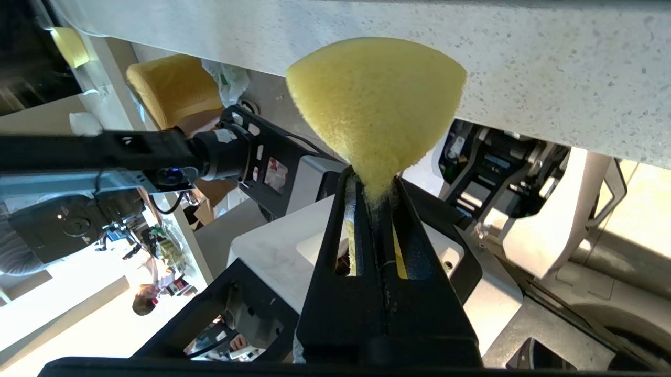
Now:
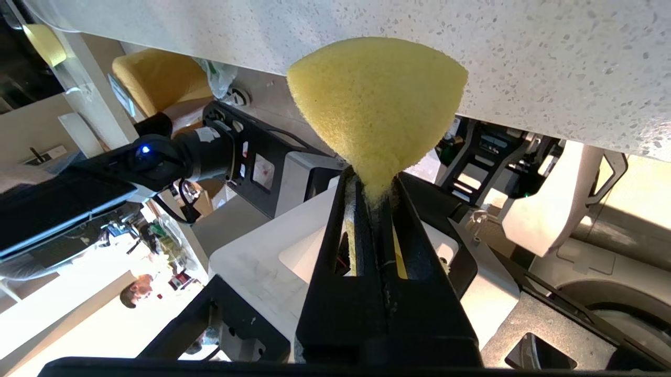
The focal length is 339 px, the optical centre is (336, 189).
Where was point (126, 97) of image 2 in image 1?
[137, 102]
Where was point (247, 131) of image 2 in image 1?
[263, 134]
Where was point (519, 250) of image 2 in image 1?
[519, 269]
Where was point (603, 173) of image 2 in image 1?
[603, 197]
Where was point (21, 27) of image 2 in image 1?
[50, 29]
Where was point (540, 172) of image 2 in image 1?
[541, 193]
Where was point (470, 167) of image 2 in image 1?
[473, 185]
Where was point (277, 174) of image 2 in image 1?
[289, 177]
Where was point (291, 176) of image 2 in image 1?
[303, 179]
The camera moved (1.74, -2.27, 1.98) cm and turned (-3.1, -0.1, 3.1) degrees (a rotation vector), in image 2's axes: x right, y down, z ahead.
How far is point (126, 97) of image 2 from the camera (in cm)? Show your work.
Match in image 1: (137, 102)
Lens distortion: small
With the camera's turn undone = (137, 102) rotated by (3.1, 0.1, -3.1) degrees = (130, 93)
Shift in x = 130 - 126 = 4 px, too small to triangulate
Depth ≈ 205.8 cm
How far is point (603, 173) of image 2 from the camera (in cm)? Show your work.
Match in image 1: (603, 197)
Lens distortion: small
With the camera's turn undone = (603, 197) rotated by (3.1, 0.1, -3.1) degrees = (604, 164)
Shift in y = 164 - 173 = -9 px, too small to triangulate
Depth ≈ 83.1 cm
